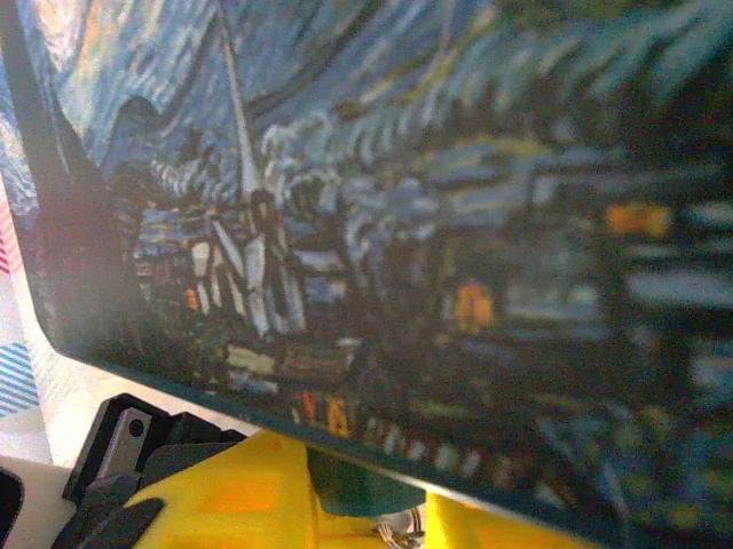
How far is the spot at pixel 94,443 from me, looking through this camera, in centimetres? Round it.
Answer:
15 cm
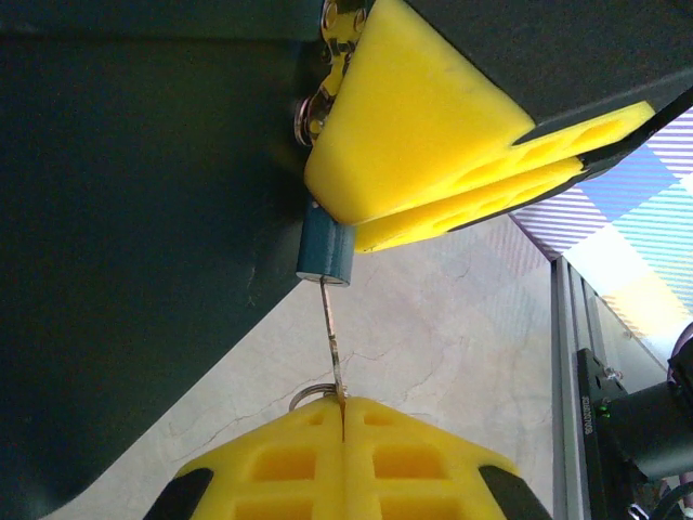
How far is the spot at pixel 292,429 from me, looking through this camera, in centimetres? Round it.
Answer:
8 cm
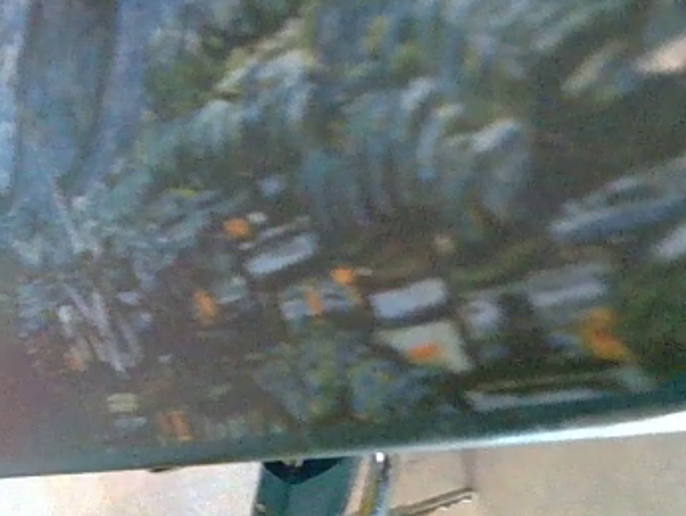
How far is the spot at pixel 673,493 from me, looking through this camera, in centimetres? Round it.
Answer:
12 cm
